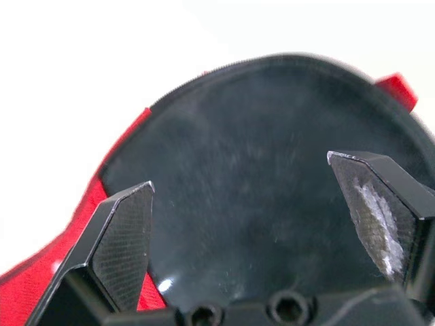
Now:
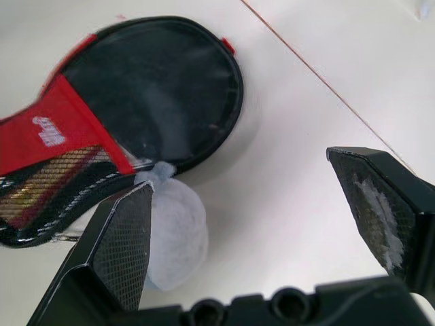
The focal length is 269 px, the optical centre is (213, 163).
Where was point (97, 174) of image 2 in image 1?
out of view
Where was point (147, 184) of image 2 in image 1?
on the gripper
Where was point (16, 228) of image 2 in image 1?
out of view
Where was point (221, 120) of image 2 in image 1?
hidden
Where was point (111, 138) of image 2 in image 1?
hidden
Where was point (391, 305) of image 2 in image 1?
on the gripper
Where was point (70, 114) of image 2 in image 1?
hidden
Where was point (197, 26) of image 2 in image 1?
[319, 67]
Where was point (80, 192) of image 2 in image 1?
out of view
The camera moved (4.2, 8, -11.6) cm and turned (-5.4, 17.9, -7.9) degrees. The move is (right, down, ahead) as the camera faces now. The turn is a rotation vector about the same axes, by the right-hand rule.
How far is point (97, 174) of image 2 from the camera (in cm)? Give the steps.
Same point in image 1: out of view, so can't triangulate
Depth ≈ 23.8 cm
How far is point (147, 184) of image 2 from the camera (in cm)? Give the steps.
Same point in image 1: it moves with the camera, so can't triangulate
Depth ≈ 10.7 cm
